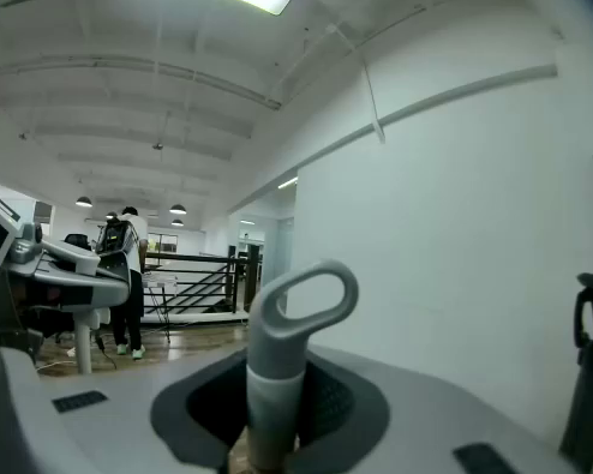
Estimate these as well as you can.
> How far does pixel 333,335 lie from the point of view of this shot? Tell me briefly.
Around 4.3ft.
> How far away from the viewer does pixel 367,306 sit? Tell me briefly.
Estimated at 3.8ft.
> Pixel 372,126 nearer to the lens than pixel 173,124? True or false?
True.
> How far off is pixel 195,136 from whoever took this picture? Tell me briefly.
Estimated at 11.5ft.
